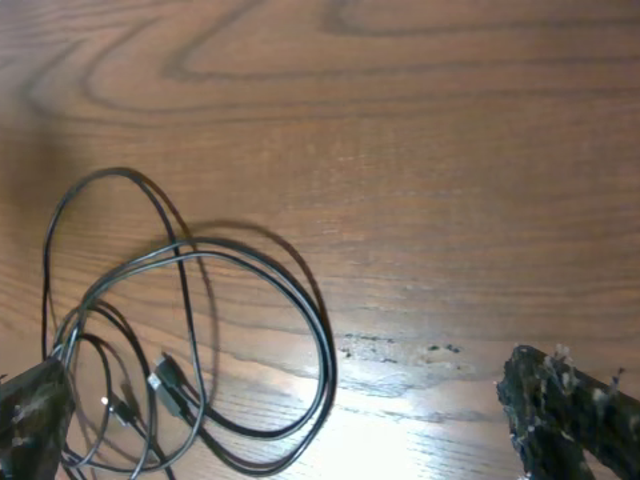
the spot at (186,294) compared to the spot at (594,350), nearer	The spot at (594,350)
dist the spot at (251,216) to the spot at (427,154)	12.7 centimeters
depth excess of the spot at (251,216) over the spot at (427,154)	4.7 centimeters
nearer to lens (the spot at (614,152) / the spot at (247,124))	The spot at (614,152)
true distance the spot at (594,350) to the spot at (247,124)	24.9 centimeters
